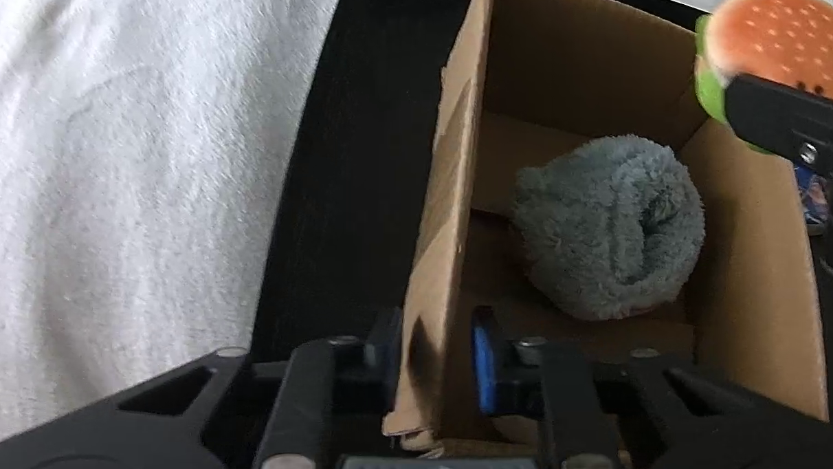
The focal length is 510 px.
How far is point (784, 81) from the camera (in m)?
0.105
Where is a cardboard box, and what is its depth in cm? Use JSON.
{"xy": [549, 65], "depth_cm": 24.1}
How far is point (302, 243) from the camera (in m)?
0.224
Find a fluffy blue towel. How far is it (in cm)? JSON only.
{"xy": [610, 220], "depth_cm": 18.8}
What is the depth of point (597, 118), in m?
0.264
